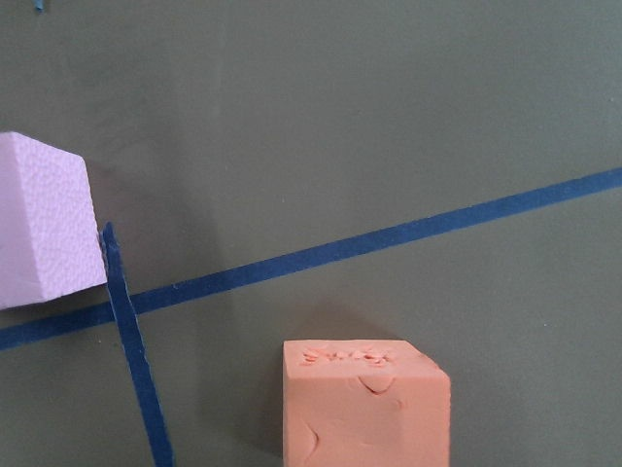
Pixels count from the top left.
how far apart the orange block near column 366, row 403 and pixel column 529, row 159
around 15.4 cm
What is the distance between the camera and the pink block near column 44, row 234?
around 16.2 cm
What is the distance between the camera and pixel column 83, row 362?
around 21.5 cm
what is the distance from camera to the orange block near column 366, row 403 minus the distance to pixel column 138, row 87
around -5.0 cm
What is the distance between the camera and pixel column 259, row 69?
around 22.3 cm
